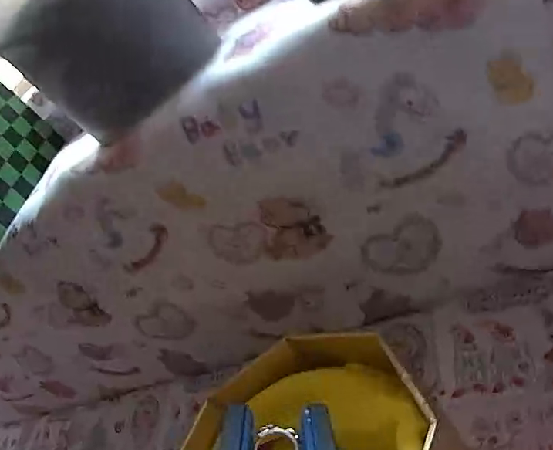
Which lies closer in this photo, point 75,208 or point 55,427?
point 75,208

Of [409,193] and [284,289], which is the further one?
[284,289]

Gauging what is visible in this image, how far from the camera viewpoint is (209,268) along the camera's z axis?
22.1 cm

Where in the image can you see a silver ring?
[276, 449]

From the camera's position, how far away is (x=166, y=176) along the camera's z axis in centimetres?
18.3

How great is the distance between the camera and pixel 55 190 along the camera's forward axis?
0.206m

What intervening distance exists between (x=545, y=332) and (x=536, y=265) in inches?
1.31

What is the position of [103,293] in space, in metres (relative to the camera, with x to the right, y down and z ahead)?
(-0.093, 0.035, 0.239)

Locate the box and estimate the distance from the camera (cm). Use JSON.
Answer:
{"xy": [334, 343], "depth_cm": 18.5}

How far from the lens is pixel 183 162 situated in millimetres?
176

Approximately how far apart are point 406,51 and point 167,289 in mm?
160

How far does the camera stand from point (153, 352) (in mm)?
272

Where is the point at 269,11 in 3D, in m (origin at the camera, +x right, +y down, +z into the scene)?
(-0.003, -0.091, 0.187)

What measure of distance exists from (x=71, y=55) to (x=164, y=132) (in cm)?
5.6

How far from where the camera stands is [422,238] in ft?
0.636

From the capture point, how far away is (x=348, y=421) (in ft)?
0.545

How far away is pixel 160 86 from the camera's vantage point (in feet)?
0.612

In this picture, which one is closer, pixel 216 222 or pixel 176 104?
pixel 176 104

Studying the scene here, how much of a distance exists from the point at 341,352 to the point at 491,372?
64 millimetres
